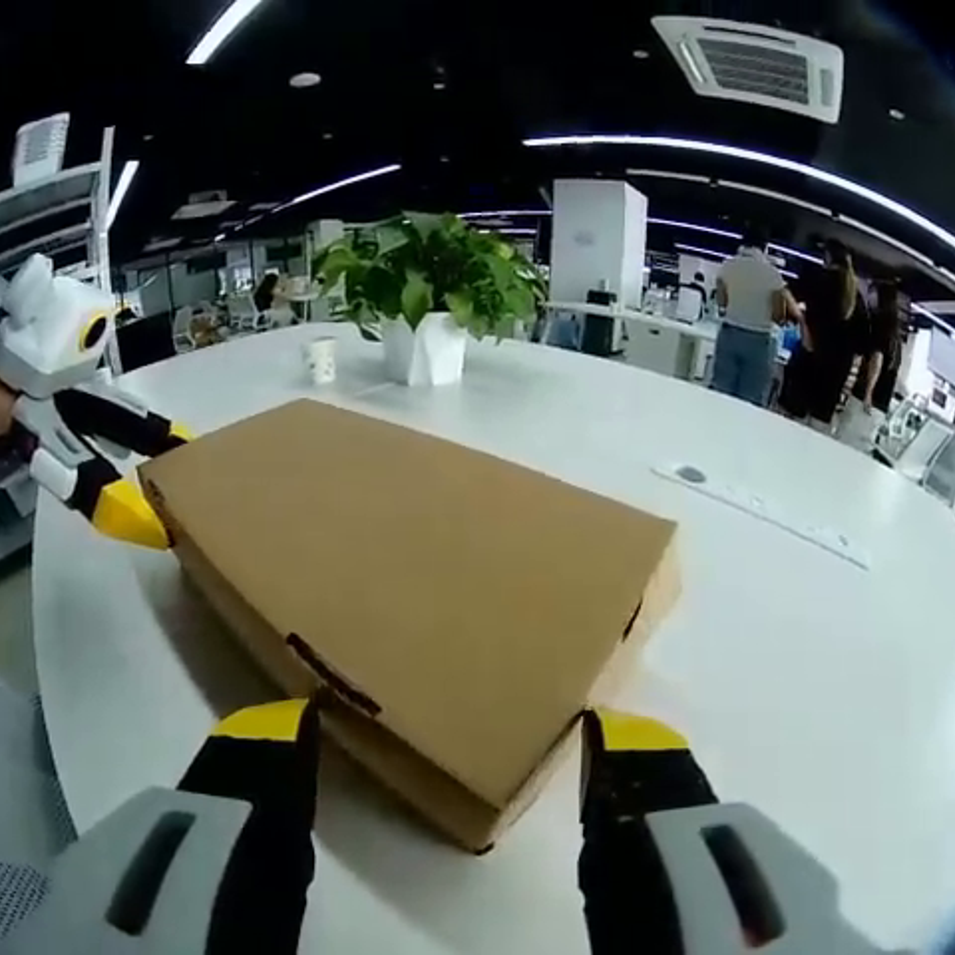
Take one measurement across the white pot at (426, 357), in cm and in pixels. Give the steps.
True span ≈ 13.5 cm
Edge pixels: (384, 349), (464, 349)
Apparent span = 464 − 384 = 80 px
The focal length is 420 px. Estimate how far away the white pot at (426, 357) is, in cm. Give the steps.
Distance = focal length × true span / apparent span = 420 × 13.5 / 80 = 70.9 cm
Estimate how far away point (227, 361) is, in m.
1.00
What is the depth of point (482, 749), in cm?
8.6
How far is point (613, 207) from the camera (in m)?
3.93
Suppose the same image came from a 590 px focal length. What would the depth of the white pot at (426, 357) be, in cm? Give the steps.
Distance = focal length × true span / apparent span = 590 × 13.5 / 80 = 99.6 cm
